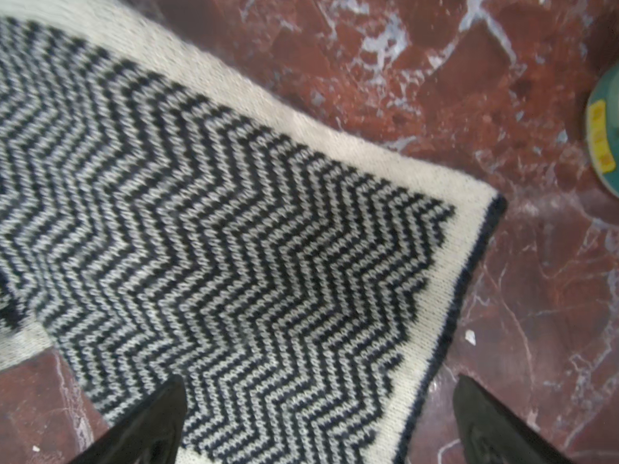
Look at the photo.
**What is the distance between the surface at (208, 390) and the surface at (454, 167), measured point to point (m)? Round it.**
Roughly 0.18 meters.

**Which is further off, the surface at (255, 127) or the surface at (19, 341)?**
The surface at (19, 341).

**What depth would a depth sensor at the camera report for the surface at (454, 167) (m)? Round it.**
Roughly 0.14 meters.

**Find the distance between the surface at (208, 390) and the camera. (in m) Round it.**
Roughly 0.15 meters.

